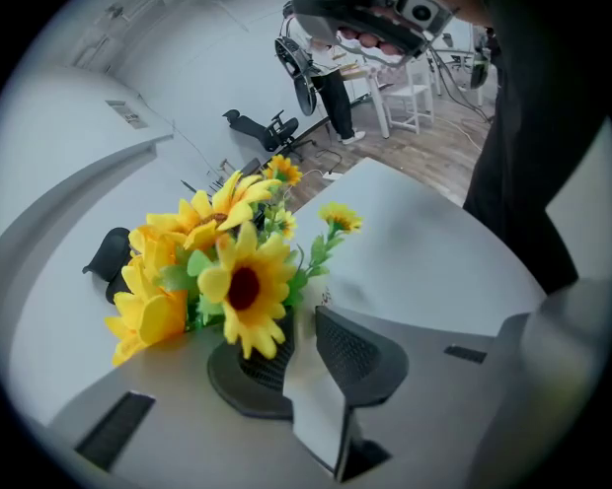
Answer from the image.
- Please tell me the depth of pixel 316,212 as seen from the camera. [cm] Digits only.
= 23
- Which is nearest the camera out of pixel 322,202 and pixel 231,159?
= pixel 322,202
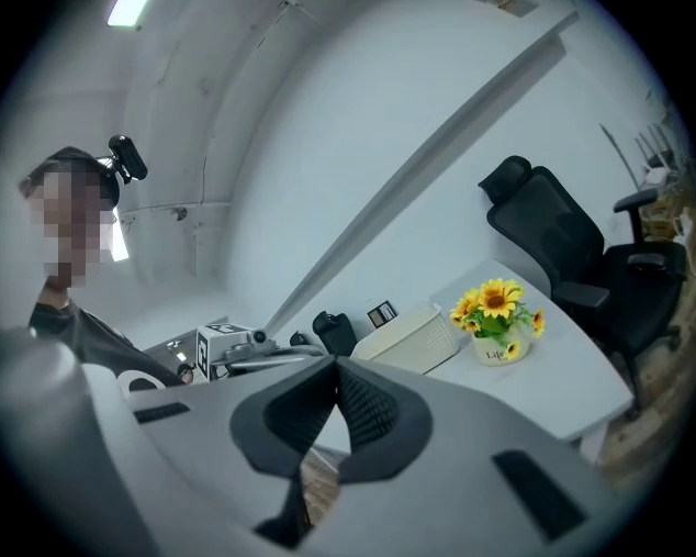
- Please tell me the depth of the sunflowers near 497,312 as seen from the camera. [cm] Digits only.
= 22
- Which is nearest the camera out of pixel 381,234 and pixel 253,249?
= pixel 381,234
